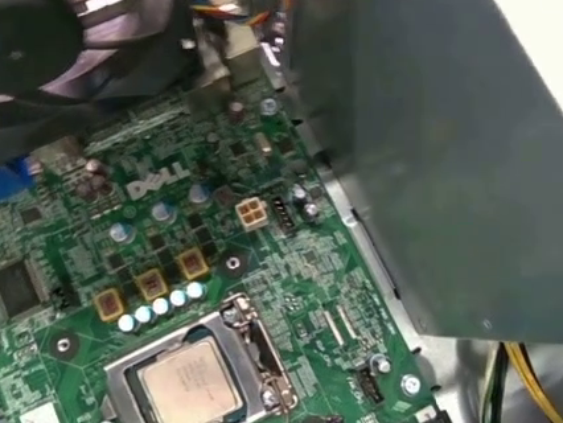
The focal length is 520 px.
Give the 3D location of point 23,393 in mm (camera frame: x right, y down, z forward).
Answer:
(-102, 72, 204)

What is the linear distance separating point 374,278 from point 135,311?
3.96 inches

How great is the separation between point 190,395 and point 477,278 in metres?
0.12

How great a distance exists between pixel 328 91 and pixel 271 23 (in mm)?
46

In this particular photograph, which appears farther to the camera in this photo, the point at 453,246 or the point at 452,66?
the point at 453,246

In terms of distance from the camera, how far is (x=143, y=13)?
165 mm

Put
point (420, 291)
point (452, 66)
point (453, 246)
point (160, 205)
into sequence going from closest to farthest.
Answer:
point (452, 66)
point (453, 246)
point (420, 291)
point (160, 205)

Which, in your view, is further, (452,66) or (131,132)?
(131,132)

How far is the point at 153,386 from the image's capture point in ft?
0.66

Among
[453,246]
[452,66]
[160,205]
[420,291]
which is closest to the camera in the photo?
[452,66]

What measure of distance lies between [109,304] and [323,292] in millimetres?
86

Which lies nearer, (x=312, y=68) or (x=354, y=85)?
(x=354, y=85)

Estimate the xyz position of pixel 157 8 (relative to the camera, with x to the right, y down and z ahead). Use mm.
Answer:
(-37, -61, 158)

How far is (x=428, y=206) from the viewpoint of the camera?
0.15 meters

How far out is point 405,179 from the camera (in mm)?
163

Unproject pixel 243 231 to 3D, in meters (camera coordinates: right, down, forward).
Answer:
(-0.016, 0.009, 0.221)

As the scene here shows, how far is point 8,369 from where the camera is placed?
206 mm

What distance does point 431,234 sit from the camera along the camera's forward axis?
0.528 ft

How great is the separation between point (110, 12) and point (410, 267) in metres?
0.14

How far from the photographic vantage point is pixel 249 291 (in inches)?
8.50

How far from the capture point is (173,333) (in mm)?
207

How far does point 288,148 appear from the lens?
22.9 centimetres

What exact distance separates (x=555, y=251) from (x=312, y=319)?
0.408 feet
